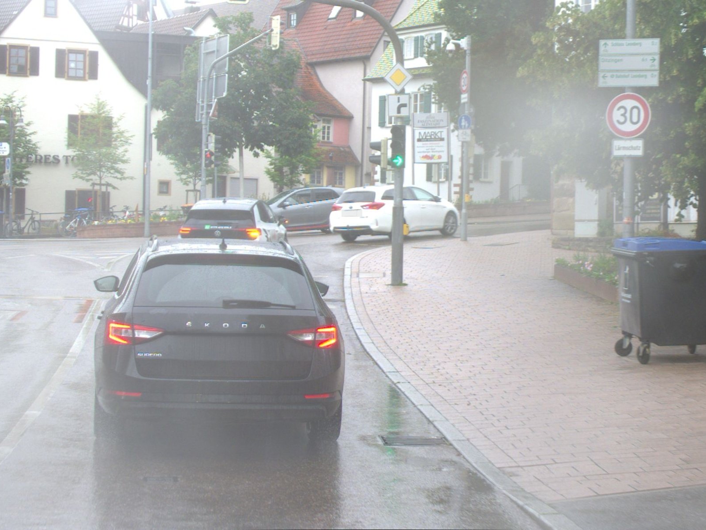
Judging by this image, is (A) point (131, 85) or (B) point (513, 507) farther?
(A) point (131, 85)

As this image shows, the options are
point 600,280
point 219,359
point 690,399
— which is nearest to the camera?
point 219,359

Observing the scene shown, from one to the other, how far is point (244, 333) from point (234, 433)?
0.66 metres

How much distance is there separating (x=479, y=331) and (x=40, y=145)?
150 feet

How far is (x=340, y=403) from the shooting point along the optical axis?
990cm

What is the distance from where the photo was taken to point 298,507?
28.6 feet

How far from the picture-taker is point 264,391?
9777 millimetres

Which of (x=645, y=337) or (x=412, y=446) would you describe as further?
(x=645, y=337)

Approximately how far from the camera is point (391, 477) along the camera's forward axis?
9766mm

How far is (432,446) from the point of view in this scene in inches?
439

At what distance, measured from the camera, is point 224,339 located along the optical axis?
32.1 ft

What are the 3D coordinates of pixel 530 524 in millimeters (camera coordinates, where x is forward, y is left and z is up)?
(8261, -969, -1407)

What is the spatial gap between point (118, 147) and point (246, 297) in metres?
54.2

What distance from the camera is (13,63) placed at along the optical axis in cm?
6564

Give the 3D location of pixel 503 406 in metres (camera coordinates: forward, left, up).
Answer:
(13.34, -1.33, -1.23)

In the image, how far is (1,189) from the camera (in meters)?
65.4

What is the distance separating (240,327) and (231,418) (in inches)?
22.8

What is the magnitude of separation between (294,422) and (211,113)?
4049cm

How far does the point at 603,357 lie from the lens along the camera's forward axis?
1686 centimetres

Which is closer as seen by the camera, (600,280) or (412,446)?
(412,446)

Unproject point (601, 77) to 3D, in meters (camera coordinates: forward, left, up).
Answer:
(24.72, -4.06, 3.06)

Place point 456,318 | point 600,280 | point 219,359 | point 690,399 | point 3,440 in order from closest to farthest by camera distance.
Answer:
point 219,359 → point 3,440 → point 690,399 → point 456,318 → point 600,280

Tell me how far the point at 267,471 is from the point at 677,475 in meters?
2.62
